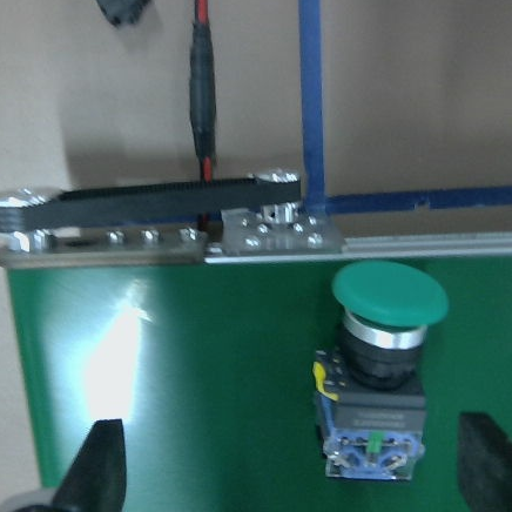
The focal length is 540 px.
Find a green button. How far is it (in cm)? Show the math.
Position in the image: (390, 294)
Edge pixels: (332, 288), (447, 299)
Size in the image = sqrt((447 - 332)^2 + (299 - 288)^2) = 116 px
True size ≈ 4.3 cm
Depth = focal length * true size / size in the image = 540 * 4.3 / 116 = 20.0 cm
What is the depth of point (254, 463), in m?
0.23
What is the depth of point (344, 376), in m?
0.21
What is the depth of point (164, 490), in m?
0.23
